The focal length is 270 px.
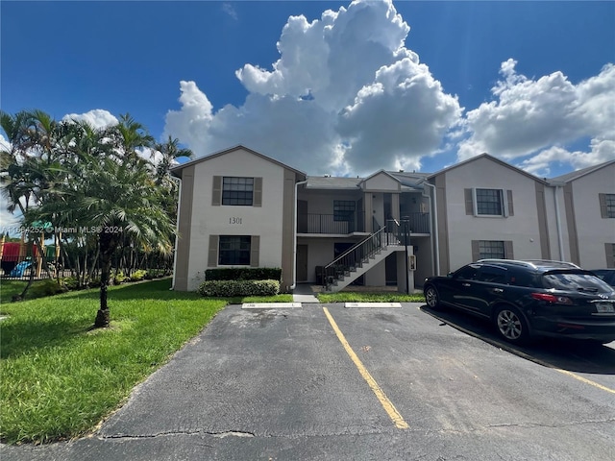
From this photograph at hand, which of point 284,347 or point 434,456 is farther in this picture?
point 284,347

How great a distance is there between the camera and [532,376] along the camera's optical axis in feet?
13.8

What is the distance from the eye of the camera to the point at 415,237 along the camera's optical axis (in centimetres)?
1536

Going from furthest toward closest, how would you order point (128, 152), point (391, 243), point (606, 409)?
point (128, 152), point (391, 243), point (606, 409)

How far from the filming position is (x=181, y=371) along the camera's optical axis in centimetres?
428

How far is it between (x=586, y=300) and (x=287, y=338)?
577 cm

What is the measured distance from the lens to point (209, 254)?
41.8 feet

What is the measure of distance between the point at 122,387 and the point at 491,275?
7.77m

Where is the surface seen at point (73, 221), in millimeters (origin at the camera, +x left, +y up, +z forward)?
(5165, 202, 6000)

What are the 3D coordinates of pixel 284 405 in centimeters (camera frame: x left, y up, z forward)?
(28, -214, 331)

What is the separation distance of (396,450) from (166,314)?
275 inches

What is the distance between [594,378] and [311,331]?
492 cm

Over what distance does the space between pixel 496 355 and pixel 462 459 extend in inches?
134

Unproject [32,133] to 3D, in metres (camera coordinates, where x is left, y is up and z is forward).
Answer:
(12.77, 4.48, 12.61)

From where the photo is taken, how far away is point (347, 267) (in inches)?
504

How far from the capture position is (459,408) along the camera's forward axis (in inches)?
129

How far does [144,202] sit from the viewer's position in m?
6.70

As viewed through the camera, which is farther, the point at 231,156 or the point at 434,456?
the point at 231,156

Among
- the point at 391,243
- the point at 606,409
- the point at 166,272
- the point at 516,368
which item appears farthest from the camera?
the point at 166,272

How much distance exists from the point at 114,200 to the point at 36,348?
3259mm

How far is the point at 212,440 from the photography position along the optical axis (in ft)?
8.79

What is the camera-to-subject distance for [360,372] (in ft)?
14.1

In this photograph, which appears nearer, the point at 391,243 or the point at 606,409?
the point at 606,409
